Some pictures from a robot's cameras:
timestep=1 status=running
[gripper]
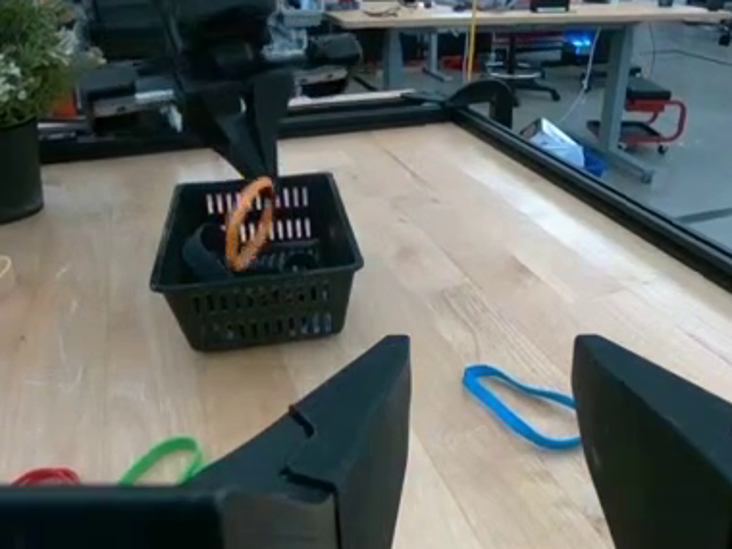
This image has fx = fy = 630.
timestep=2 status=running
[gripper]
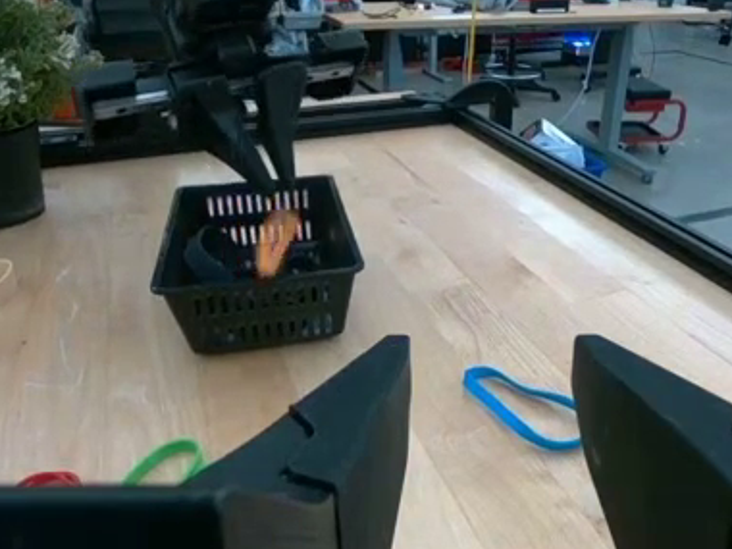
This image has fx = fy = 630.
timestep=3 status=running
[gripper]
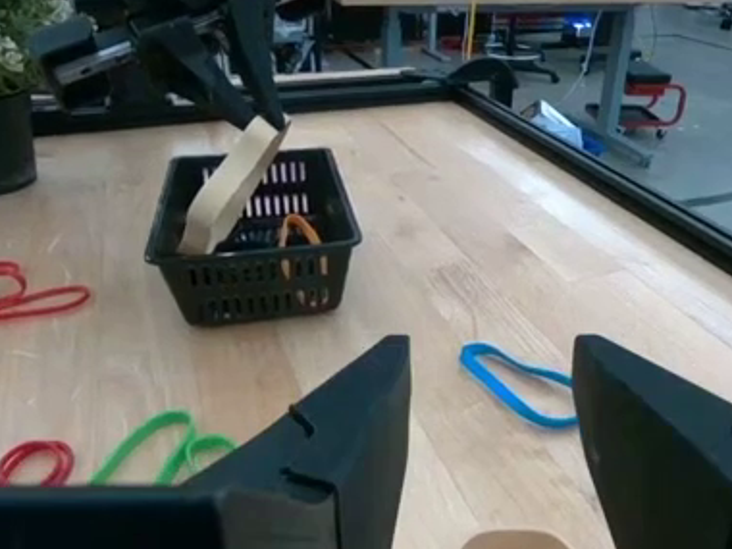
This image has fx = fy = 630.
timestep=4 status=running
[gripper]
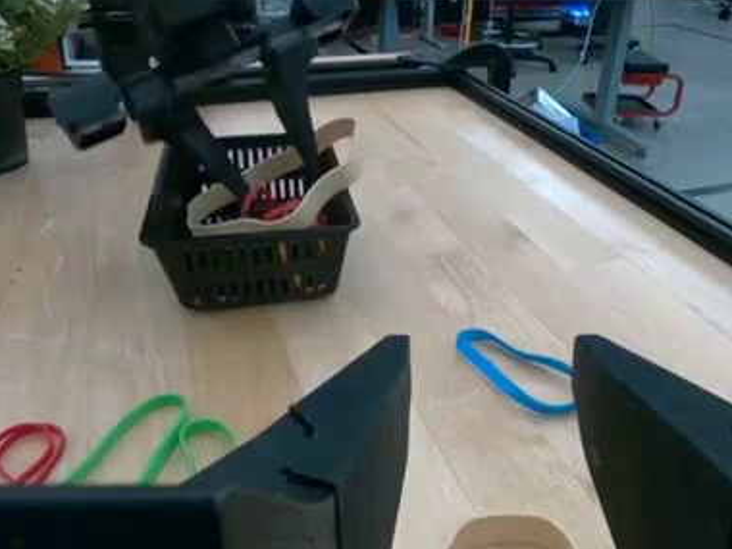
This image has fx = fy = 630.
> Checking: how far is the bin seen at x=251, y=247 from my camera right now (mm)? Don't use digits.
three hundred thirty-nine millimetres
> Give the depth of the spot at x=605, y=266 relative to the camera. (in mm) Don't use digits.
four hundred eight millimetres
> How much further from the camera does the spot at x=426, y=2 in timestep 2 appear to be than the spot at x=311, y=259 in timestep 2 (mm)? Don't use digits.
two thousand two hundred twenty-nine millimetres
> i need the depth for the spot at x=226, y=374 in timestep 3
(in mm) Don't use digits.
three hundred thirty-five millimetres
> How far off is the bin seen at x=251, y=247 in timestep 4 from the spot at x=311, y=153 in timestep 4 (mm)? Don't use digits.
eighty-seven millimetres
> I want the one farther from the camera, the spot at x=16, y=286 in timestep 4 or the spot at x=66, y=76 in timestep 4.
the spot at x=66, y=76 in timestep 4
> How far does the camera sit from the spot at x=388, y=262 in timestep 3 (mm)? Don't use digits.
four hundred thirty-three millimetres
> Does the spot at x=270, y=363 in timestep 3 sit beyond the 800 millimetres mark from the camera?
no
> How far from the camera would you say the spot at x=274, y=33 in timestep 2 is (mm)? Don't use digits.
three hundred ninety-six millimetres
